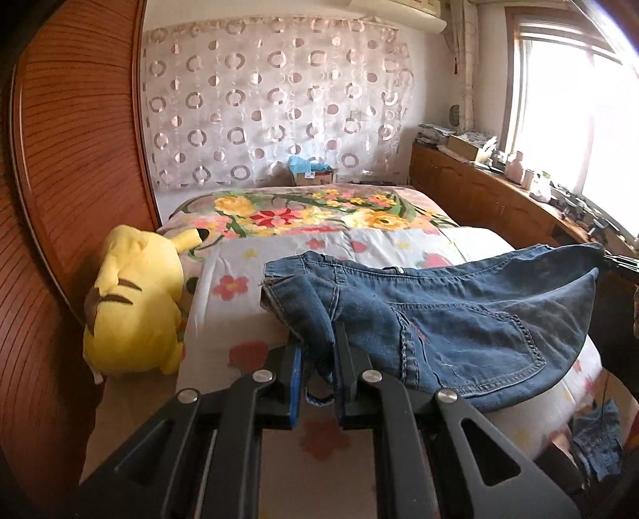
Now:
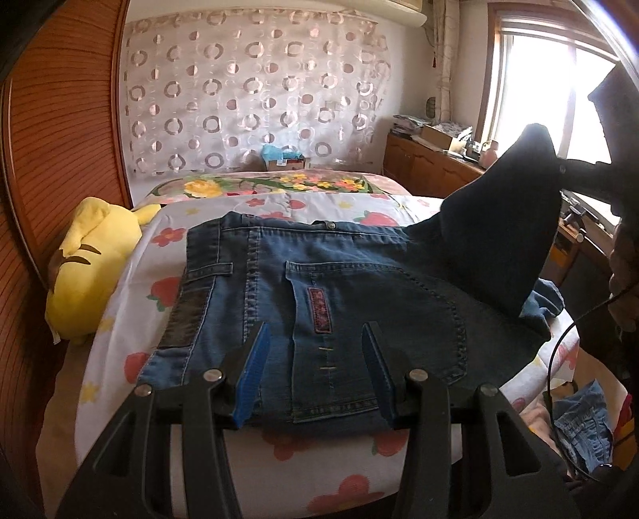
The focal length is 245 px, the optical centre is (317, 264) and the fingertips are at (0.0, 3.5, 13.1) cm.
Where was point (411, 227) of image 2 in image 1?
[464, 266]
